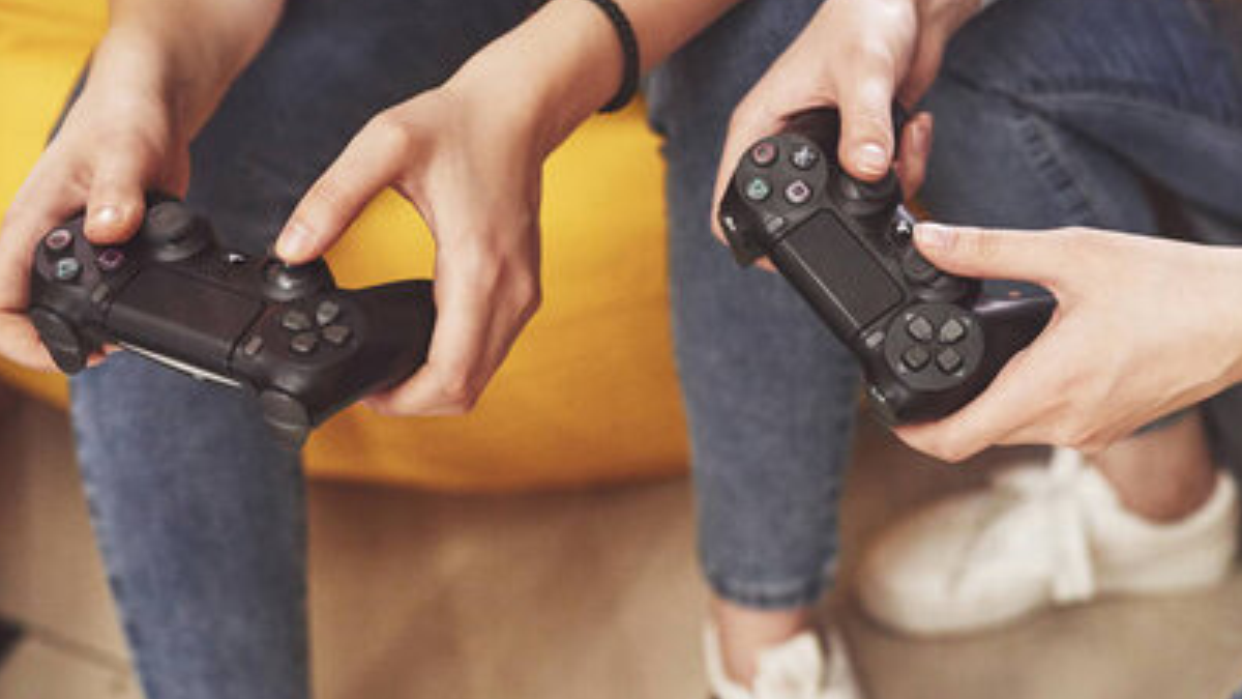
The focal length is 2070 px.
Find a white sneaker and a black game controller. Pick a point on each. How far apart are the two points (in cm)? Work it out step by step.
White sneaker: at (1038, 551), depth ≈ 118.9 cm
Black game controller: at (228, 315), depth ≈ 78.5 cm
Gap across the image ≈ 37.0 cm
Depth gap = 118.9 − 78.5 = 40.4 cm
Distance = √(gap across the image² + depth gap²) = √(37.0² + 40.4²) = 54.8 cm
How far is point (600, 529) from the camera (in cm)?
125.5
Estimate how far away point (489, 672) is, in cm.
119.9
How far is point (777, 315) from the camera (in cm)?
96.8
